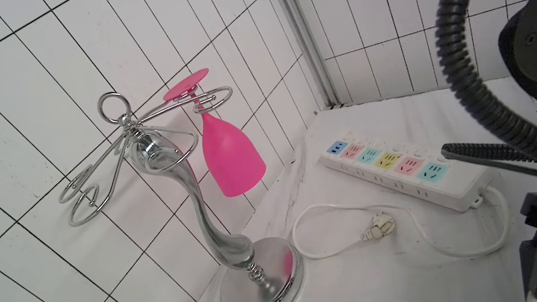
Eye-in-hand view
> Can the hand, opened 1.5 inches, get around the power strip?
no
